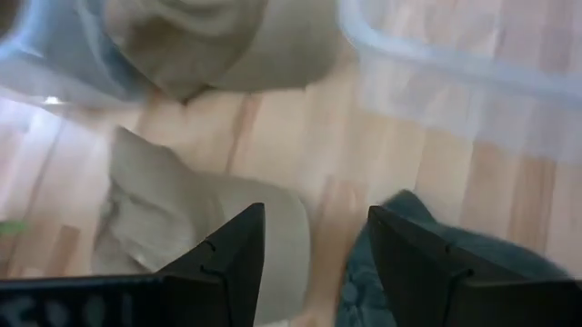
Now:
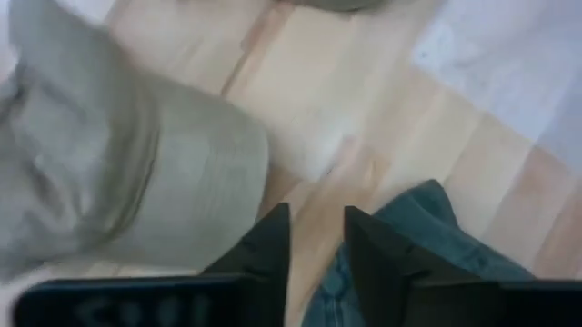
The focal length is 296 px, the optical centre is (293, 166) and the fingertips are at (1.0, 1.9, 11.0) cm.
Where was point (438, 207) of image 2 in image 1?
[415, 210]
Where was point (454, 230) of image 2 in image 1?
[437, 226]
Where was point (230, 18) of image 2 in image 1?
[219, 114]
